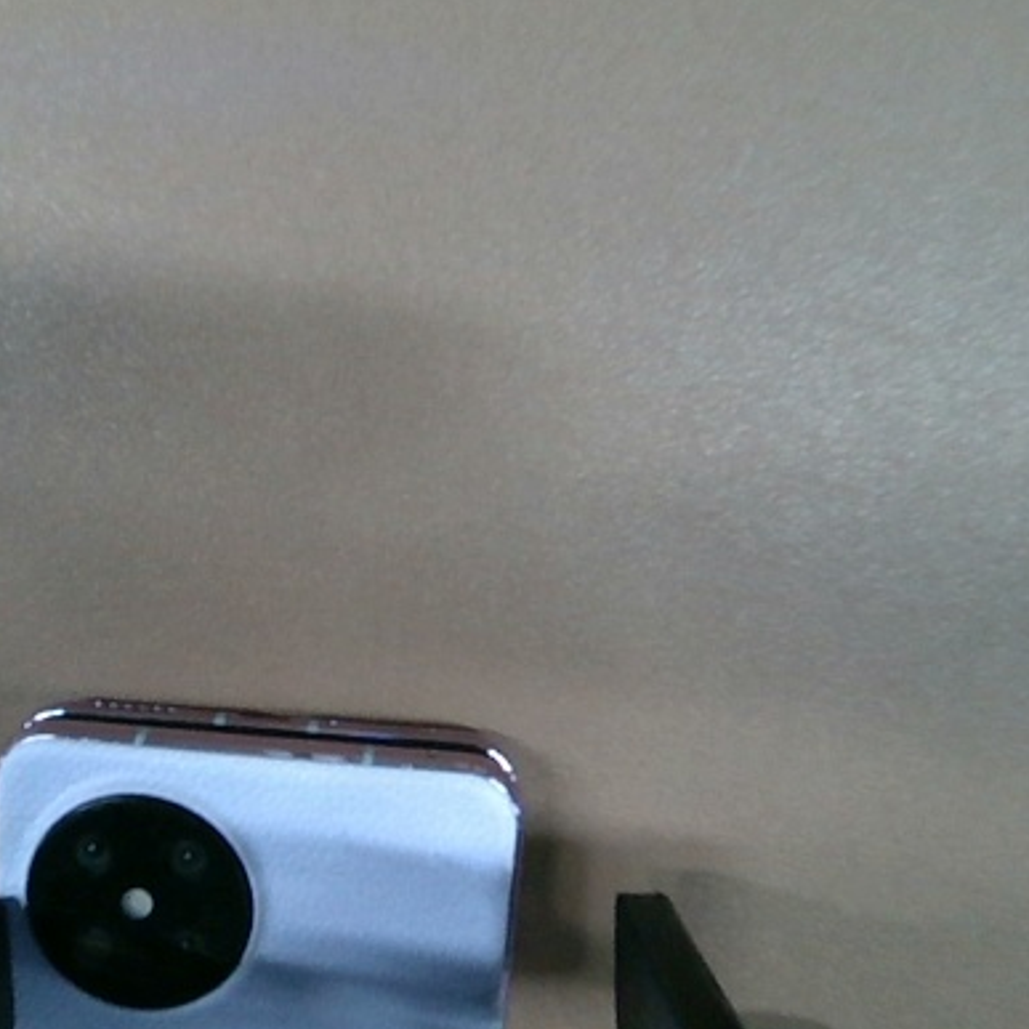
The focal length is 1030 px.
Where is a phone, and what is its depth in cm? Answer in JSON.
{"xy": [264, 897], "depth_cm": 14.6}
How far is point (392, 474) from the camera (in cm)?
15.0
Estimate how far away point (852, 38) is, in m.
0.138
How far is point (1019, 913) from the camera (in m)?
0.155
